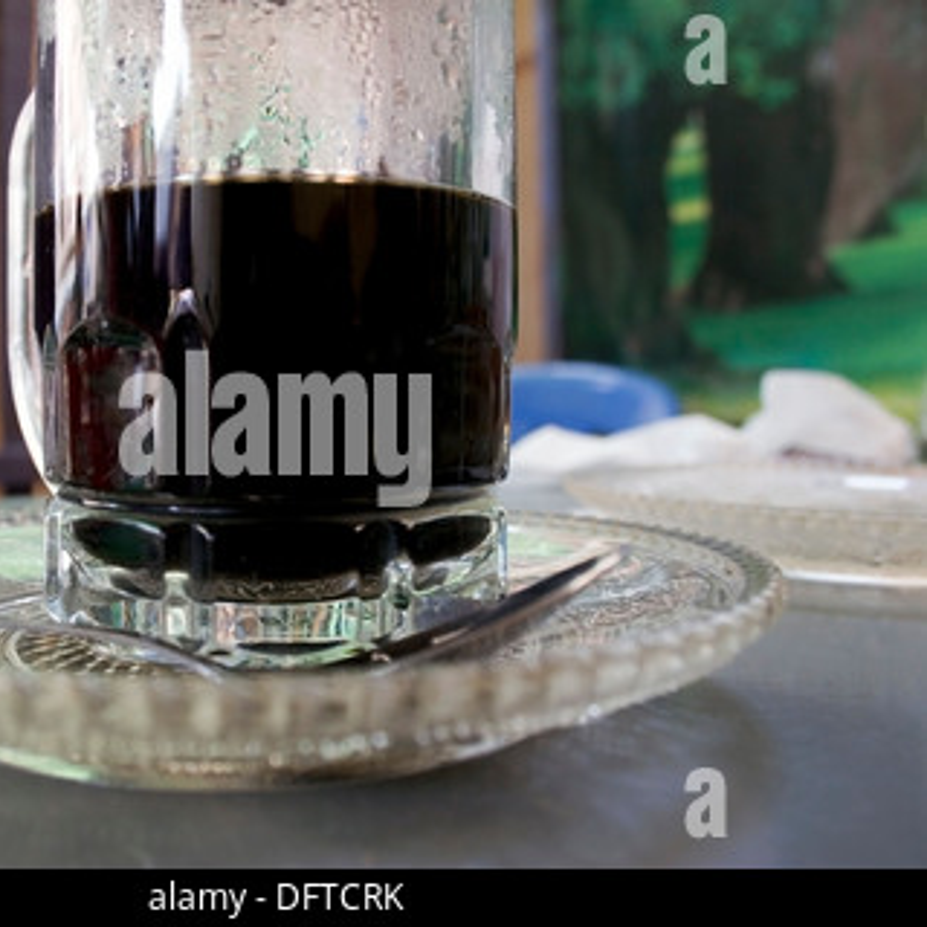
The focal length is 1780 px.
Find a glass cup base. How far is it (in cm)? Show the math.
Pixel: (273, 575)
Opposite edges: (47, 580), (505, 569)
Size in pixels = √((505 − 47)² + (580 − 569)²) = 458 px
Physical size ≈ 6.9 cm
Depth = focal length × physical size / size in pixels = 1780 × 6.9 / 458 = 26.8 cm
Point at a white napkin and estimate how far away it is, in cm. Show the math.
Pixel: (763, 435)
Opposite edges: (511, 456), (908, 424)
Size in pixels = √((908 − 511)² + (456 − 424)²) = 398 px
Physical size ≈ 12.0 cm
Depth = focal length × physical size / size in pixels = 1780 × 12.0 / 398 = 53.7 cm
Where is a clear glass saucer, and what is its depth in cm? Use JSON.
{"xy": [207, 716], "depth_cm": 21.2}
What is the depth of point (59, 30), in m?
0.282
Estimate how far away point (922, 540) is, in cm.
30.3
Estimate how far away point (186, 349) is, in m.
0.268
